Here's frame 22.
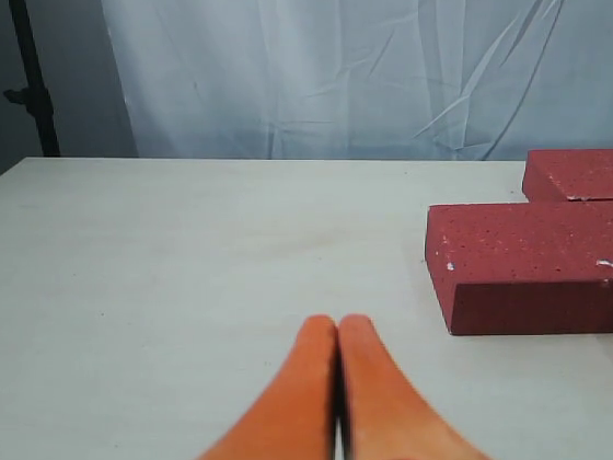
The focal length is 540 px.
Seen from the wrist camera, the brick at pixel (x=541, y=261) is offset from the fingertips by 15.5 cm to the right.
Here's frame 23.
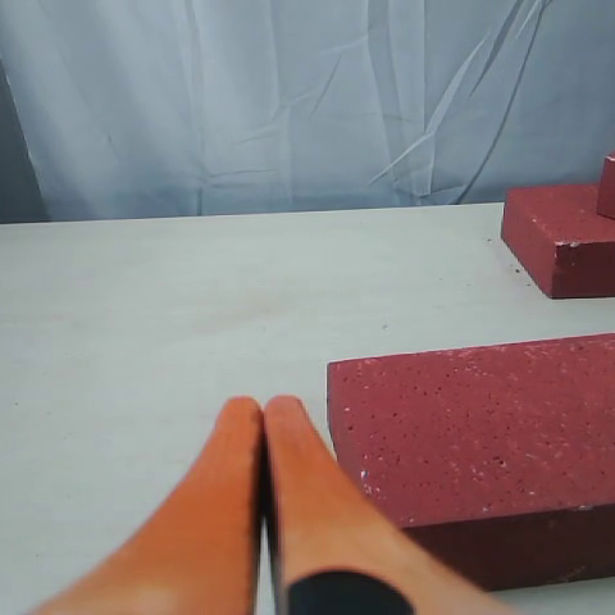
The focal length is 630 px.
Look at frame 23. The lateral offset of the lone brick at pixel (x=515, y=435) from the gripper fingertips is 12.4 cm to the right.
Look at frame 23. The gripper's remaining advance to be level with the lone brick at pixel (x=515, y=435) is 16.0 cm.
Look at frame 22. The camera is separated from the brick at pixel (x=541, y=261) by 40.4 cm.
